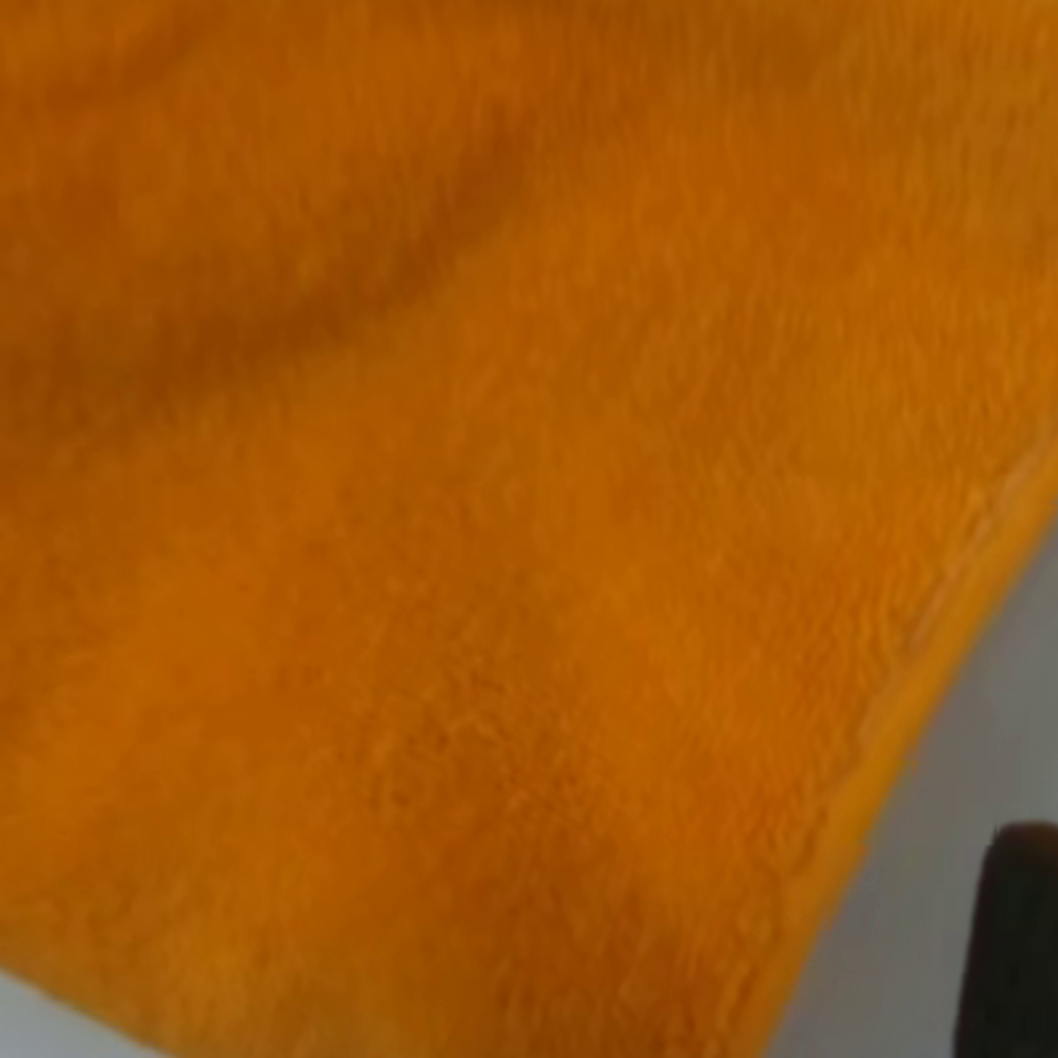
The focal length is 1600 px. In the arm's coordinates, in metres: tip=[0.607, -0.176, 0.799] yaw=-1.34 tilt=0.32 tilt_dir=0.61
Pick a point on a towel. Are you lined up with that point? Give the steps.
Towel: pixel (267, 357)
Where the gripper would land: (416, 692)
Gap right in the picture ≈ -0.018 m
Gap up in the picture ≈ 0.037 m
Picture right, in the arm's axes = (cos(yaw), sin(yaw)) = (cos(-1.34), sin(-1.34)) = (0.229, -0.973)
Picture up, in the arm's axes = (-sin(yaw), cos(yaw)) = (0.973, 0.229)
Move = gap right × picture right + gap up × picture up = -0.018 × (0.229, -0.973) + 0.037 × (0.973, 0.229) = (0.032, 0.026) m
Goal = tip + move = (0.607, -0.176) + (0.032, 0.026) = (0.639, -0.150) m
Length of the move = √(0.032² + 0.026²) = 0.041 m
Lined up (within 0.02 m)? 0.041 ≥ 0.02, so no
